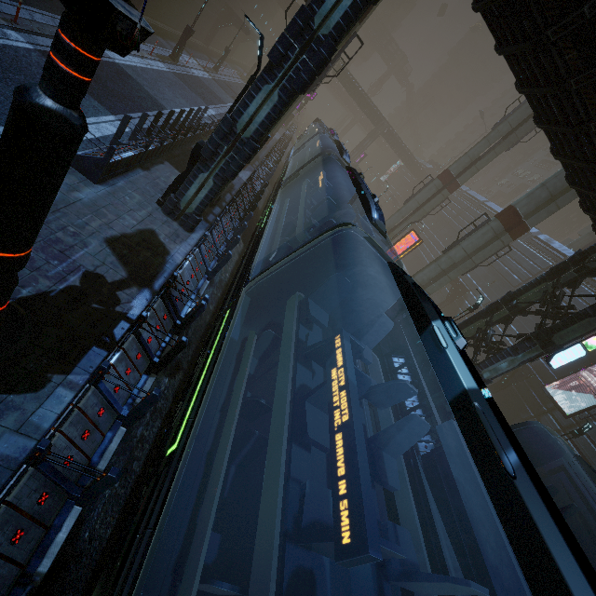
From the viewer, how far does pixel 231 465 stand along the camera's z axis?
170 inches

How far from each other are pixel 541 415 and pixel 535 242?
19.3 metres

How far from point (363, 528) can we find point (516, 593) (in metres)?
2.21

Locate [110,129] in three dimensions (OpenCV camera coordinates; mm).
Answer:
(-6602, -5914, 10484)

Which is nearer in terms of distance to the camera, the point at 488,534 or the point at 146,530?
the point at 488,534

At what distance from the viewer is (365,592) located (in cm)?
293

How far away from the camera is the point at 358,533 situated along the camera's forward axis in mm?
1741

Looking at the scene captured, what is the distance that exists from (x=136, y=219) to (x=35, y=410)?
5804mm

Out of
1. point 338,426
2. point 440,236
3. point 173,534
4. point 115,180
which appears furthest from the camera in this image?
point 440,236

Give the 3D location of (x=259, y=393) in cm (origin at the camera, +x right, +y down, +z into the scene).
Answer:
(-79, 195, 608)

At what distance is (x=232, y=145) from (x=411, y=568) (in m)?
12.0

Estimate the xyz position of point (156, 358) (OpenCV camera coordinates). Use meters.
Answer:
(-2.85, 1.21, 6.01)

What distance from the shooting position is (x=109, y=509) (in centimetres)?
498

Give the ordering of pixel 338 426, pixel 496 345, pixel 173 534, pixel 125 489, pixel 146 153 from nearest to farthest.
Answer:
pixel 338 426 → pixel 173 534 → pixel 125 489 → pixel 146 153 → pixel 496 345

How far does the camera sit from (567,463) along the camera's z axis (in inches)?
760

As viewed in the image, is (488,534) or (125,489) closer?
(488,534)

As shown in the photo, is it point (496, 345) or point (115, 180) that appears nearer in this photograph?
point (115, 180)

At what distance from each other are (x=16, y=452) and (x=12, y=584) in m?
1.51

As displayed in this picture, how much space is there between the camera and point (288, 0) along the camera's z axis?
4616 cm

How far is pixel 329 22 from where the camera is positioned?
22.9 feet

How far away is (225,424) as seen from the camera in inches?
154

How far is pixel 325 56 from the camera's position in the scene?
7.29m

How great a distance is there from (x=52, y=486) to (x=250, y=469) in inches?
104
